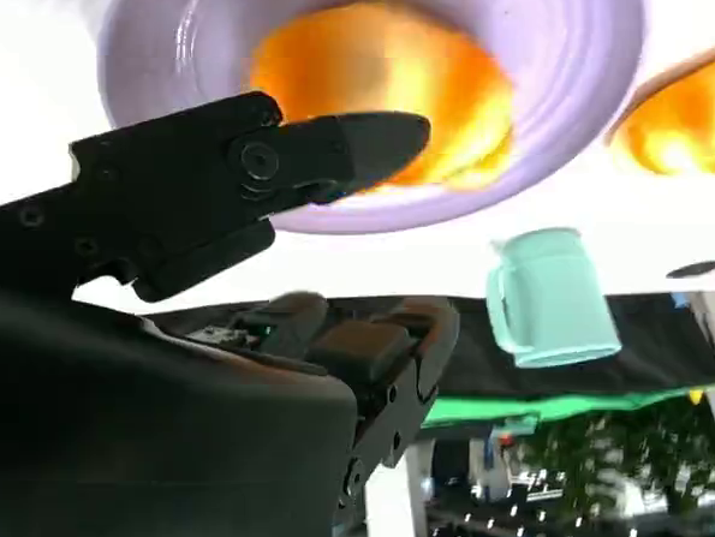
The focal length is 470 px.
**What's the distance from my viewpoint to the spot at <270, 165>?
Options: 0.08 m | 0.05 m**
0.08 m

**depth of the spot at <650, 476>
Options: 3.53 m | 6.44 m**
3.53 m

**Which is closer: the spot at <213, 65>, the spot at <699, 487>?
Options: the spot at <213, 65> | the spot at <699, 487>**
the spot at <213, 65>

